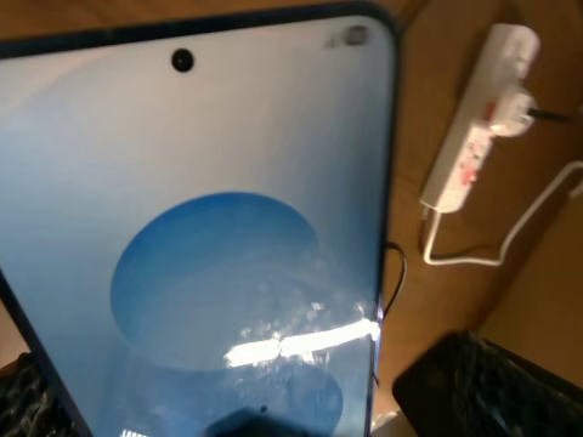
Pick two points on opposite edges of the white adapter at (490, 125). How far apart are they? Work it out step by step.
Real size ≈ 20.3 cm
Opposite edges: (454, 212), (530, 31)
Size in the image = √((530 - 454)² + (212 - 31)²) = 196 px
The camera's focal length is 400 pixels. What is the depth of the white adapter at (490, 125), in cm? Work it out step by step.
Depth = focal length · real size / size in the image = 400 · 20.3 / 196 = 41.4 cm
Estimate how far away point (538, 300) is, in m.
0.736
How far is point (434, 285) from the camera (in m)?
0.597
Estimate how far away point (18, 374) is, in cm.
7.4
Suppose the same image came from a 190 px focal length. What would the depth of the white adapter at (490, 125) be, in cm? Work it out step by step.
Depth = focal length · real size / size in the image = 190 · 20.3 / 196 = 19.7 cm
